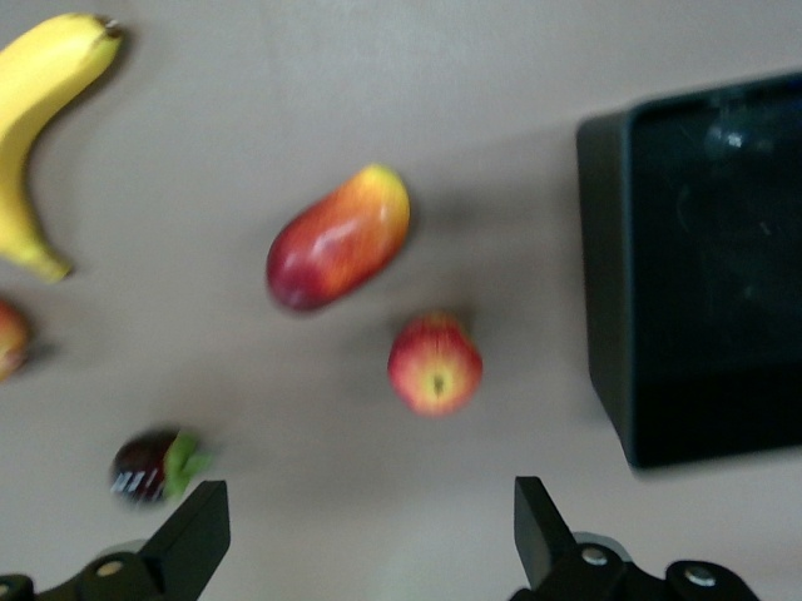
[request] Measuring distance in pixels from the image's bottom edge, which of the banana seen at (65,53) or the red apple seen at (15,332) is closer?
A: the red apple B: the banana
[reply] A
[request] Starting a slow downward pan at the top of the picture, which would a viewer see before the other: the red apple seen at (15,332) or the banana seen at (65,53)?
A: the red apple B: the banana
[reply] B
